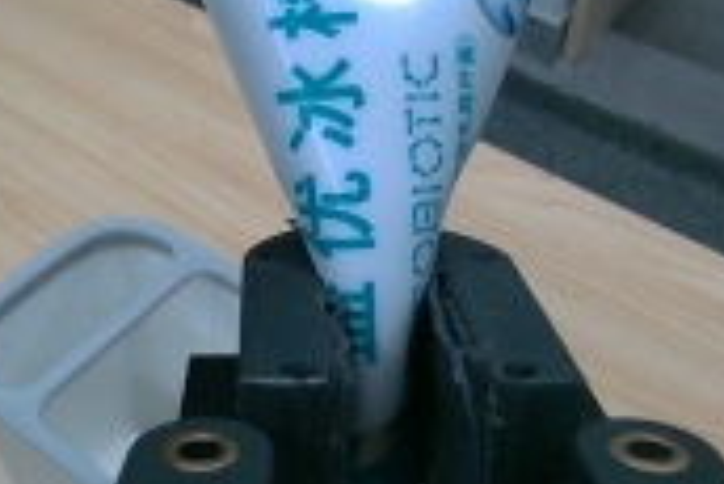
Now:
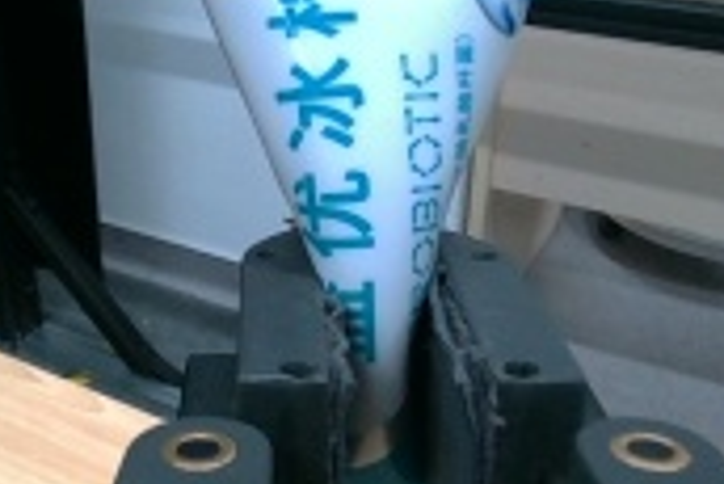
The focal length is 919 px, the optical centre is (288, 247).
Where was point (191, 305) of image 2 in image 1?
out of view
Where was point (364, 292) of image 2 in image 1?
moved
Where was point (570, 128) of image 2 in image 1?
out of view
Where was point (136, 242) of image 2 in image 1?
out of view
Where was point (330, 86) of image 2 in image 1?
moved
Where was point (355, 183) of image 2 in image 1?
moved
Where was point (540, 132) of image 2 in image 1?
out of view
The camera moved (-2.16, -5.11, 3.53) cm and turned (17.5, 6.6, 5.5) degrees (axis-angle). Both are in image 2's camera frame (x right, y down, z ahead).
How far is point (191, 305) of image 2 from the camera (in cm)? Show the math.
In image 1: out of view, so can't triangulate
Depth by eye ≈ 177.6 cm
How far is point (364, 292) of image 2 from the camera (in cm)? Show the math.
In image 1: it moved, so can't triangulate
Depth by eye ≈ 9.2 cm
